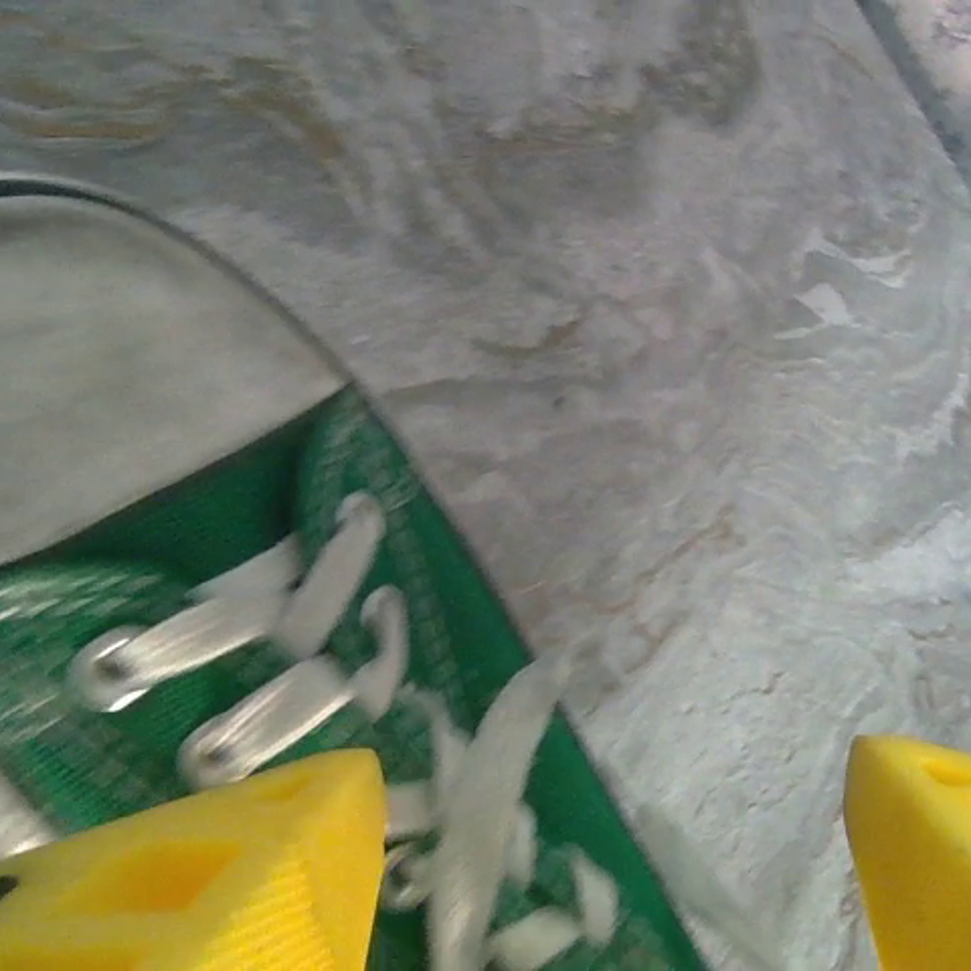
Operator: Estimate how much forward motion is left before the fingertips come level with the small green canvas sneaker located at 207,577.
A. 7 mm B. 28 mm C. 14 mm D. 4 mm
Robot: B
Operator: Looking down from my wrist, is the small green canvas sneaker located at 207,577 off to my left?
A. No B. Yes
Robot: B
